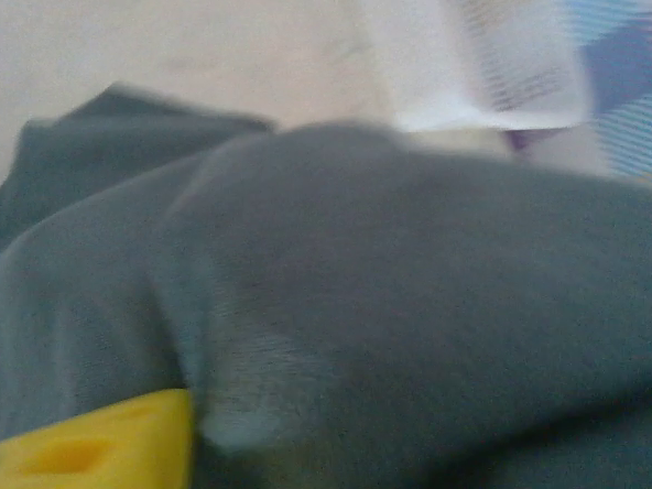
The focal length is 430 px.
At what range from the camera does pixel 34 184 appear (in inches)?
9.12

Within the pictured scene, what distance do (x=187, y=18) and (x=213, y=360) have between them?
326 millimetres

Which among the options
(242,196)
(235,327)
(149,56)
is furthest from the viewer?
(149,56)

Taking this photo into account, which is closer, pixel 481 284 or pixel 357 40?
pixel 481 284

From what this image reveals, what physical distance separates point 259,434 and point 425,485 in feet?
0.10

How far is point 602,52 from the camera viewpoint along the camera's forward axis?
1.762ft

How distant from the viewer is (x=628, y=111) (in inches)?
21.28

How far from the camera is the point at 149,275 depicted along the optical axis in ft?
0.41

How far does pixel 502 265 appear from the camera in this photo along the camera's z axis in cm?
8.9

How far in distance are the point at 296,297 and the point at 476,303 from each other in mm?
37

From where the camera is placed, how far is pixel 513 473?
65 mm

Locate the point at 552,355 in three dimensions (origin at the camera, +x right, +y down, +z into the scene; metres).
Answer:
(0.038, 0.019, 0.074)

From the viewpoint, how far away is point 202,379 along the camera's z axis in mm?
96

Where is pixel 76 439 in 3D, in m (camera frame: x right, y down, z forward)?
(-0.041, 0.032, 0.069)

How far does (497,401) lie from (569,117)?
1.571 feet

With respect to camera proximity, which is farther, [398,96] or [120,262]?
[398,96]

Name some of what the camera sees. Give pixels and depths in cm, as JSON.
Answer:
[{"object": "basket", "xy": [486, 71], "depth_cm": 56.8}]

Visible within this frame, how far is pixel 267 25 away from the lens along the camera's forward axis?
382mm
